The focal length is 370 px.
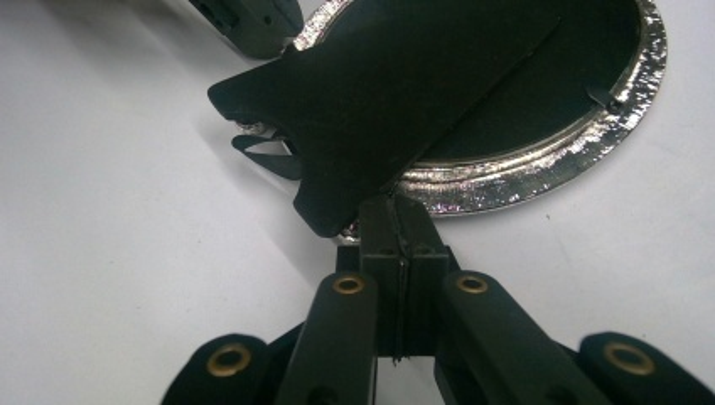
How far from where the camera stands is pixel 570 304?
0.107 metres

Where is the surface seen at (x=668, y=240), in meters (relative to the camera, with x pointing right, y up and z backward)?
(0.100, -0.012, -0.117)

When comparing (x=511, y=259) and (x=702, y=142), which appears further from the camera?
(x=702, y=142)

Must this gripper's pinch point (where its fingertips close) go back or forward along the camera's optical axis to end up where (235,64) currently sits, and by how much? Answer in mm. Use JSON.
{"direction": "forward", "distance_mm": 37}

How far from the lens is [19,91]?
141mm

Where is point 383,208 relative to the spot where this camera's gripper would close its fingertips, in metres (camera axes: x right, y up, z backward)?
(-0.003, 0.005, 0.026)

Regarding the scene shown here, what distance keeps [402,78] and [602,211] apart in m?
0.080

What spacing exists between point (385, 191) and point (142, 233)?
3.13 inches

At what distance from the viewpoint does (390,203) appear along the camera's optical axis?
8.9cm

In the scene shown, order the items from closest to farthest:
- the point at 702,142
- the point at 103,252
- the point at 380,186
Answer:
the point at 380,186 < the point at 103,252 < the point at 702,142

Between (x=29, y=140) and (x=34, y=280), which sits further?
(x=29, y=140)

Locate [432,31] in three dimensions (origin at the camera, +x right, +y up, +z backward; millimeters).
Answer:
(27, 62, -132)

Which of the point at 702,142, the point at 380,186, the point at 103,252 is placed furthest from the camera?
the point at 702,142

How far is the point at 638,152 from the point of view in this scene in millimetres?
132

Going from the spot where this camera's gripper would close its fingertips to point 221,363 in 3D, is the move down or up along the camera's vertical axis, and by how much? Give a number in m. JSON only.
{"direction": "down", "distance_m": 0.017}

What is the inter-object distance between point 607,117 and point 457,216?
0.170 ft

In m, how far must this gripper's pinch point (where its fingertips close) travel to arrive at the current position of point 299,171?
0.032

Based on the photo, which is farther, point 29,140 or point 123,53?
point 123,53

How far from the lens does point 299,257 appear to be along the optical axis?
0.369ft

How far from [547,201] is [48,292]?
157 mm

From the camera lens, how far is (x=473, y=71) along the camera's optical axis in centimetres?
11.7

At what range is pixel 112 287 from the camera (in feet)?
0.351

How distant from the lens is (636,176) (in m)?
0.128

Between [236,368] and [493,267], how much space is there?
84mm

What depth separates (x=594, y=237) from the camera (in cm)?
11.7

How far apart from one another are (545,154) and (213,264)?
3.94 inches

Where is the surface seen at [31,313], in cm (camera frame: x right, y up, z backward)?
(-9.3, -3.2, -10.4)
